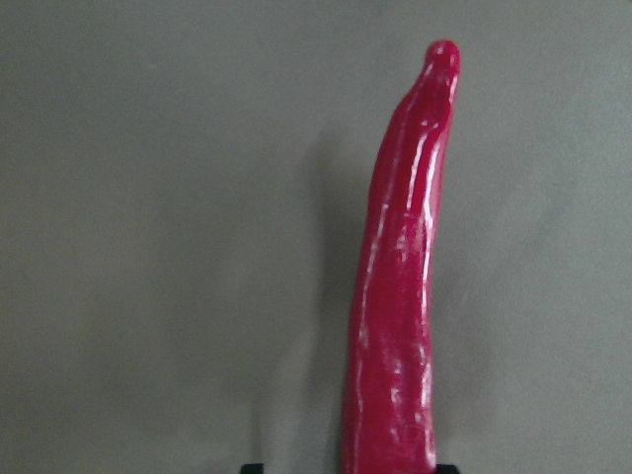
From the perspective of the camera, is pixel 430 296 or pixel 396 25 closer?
pixel 430 296

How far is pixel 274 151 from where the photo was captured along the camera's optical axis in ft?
0.57

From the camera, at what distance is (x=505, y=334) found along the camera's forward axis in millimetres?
165

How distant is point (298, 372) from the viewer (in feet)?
0.54

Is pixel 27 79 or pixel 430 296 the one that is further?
pixel 27 79

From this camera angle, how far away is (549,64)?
177mm

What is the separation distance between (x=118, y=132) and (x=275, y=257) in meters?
0.08

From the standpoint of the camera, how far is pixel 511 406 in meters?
0.16

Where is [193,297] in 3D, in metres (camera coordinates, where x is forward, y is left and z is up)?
(0.167, 0.045, -0.021)

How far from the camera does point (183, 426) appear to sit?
16.3 cm

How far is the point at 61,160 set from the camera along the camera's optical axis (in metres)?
0.17

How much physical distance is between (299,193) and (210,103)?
0.05 metres

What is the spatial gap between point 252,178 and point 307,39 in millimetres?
59

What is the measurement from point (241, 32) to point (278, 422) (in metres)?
0.15

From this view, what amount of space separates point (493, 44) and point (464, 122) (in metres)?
0.03

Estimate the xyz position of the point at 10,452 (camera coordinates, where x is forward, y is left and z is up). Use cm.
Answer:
(16.3, 10.9, -7.6)

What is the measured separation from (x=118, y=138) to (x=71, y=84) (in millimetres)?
29

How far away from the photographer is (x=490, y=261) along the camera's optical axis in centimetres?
16.8

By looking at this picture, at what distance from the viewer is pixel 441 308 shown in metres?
0.17

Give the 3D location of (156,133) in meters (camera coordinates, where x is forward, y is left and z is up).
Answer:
(0.174, 0.061, 0.040)
